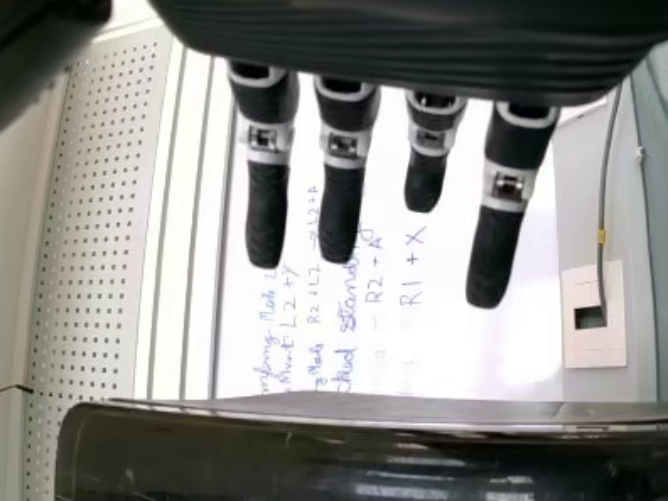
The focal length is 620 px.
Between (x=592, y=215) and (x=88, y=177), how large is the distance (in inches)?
34.47

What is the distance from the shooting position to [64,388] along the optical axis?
98.7 centimetres

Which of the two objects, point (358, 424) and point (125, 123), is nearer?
point (358, 424)

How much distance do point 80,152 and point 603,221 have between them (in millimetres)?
936

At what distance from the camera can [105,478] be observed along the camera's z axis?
0.649 feet

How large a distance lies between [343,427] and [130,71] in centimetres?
111.1

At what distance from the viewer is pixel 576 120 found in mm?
669

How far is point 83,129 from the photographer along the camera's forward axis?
44.87 inches

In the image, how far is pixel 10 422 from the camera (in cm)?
96.9

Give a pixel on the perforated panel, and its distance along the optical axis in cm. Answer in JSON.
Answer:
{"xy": [108, 181], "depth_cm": 107.5}

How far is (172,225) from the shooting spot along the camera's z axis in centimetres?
99.8

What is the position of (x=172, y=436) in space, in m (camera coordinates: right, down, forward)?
(-0.053, 0.061, 0.194)

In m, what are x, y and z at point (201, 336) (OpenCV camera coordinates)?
(-0.201, 0.131, 0.923)

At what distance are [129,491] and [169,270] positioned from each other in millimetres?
807

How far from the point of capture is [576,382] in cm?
63.9

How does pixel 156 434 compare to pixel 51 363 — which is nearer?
pixel 156 434

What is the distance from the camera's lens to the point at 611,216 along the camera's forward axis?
62.7 cm

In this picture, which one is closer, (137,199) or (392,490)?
(392,490)
